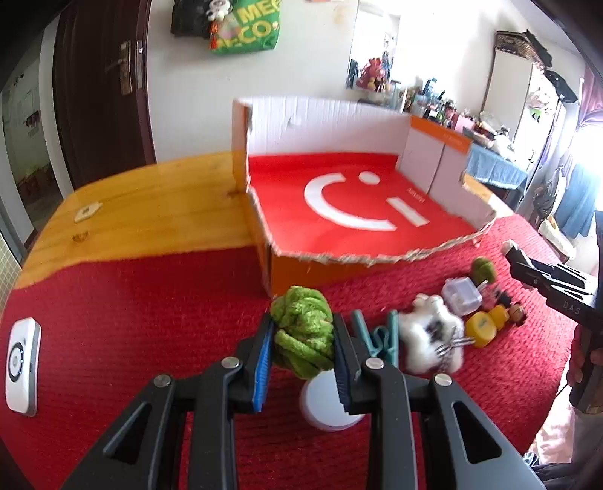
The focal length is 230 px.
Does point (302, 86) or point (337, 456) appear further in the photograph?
point (302, 86)

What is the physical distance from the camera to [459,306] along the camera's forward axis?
0.527 feet

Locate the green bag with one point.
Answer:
[247, 28]

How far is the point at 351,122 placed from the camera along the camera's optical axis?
0.288 m

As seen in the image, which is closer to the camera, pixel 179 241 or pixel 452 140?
pixel 179 241

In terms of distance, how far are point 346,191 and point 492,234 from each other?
0.245m

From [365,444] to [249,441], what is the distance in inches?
2.59

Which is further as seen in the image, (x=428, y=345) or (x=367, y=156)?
(x=367, y=156)

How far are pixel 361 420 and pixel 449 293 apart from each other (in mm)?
128

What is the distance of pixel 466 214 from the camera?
9.96 inches

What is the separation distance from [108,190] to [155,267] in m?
0.258

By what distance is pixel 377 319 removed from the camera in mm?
160

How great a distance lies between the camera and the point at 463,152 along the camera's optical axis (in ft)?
0.745

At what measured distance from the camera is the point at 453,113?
101.0 cm

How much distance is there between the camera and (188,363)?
123 mm

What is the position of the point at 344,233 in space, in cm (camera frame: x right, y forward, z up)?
(4.0, 21.9, 2.7)

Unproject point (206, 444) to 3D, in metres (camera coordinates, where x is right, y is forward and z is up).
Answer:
(-0.024, 0.041, -0.046)

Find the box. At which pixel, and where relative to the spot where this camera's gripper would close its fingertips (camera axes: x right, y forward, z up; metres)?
(358,210), offset (0.064, 0.123, 0.092)

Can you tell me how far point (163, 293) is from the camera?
15.6 cm
